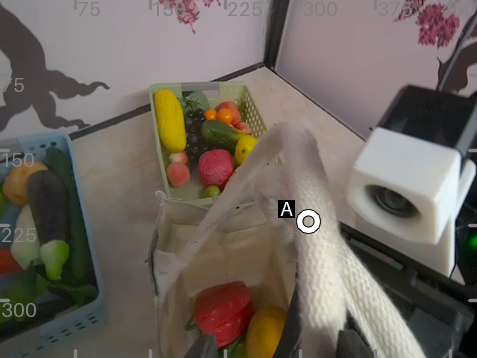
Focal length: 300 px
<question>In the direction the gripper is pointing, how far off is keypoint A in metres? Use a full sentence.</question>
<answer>The approach-axis offset between the TCP and keypoint A is 0.026 metres.</answer>
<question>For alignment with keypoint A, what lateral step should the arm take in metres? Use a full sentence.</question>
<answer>The off-center distance of keypoint A from the gripper centerline is 0.013 metres right.</answer>
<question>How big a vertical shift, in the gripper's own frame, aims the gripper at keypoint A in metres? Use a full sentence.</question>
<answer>For the arm to point straight at keypoint A, its up/down shift in the gripper's own frame is 0.028 metres up.</answer>
